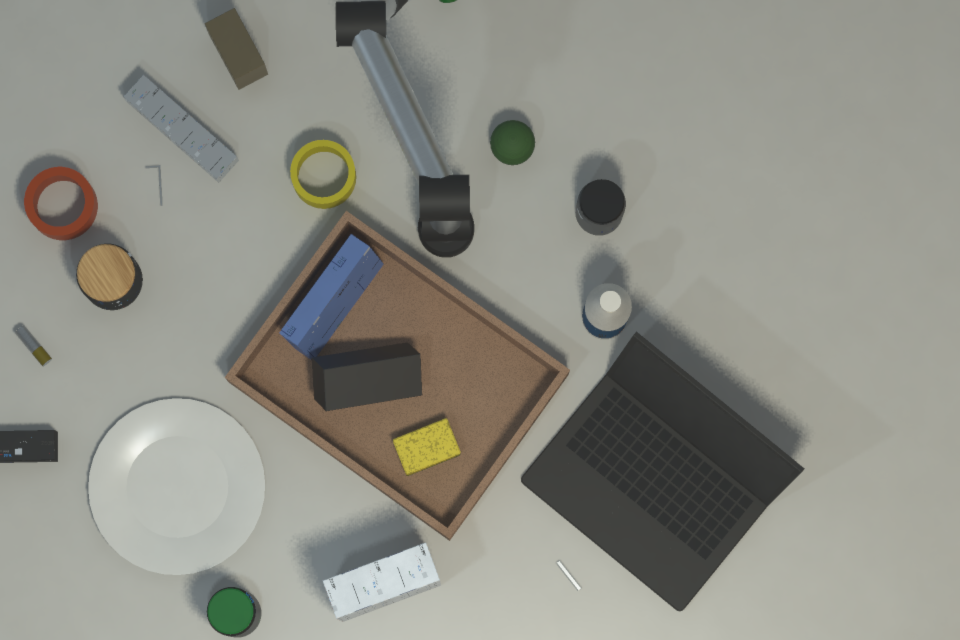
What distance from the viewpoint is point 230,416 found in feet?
14.68

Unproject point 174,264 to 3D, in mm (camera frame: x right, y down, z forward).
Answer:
(-451, -82, 4516)

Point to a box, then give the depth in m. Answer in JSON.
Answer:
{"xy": [367, 376], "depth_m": 4.402}

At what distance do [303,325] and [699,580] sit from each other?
0.69 m

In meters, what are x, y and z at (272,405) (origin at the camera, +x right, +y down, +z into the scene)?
(-0.300, 0.123, 4.416)

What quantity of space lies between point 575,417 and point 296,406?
410 mm

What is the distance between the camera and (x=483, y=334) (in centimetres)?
450.2

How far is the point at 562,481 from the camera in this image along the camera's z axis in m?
4.47

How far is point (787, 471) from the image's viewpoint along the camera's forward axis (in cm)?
432.0

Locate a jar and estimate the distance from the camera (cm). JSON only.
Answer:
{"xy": [600, 207], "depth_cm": 442.1}

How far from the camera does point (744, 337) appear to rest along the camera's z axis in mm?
4506

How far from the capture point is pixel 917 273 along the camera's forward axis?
14.826 ft

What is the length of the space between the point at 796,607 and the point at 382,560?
643mm

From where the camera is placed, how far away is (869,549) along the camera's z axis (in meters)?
4.47

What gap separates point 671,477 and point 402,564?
465 millimetres

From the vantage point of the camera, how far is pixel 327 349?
449.9 cm
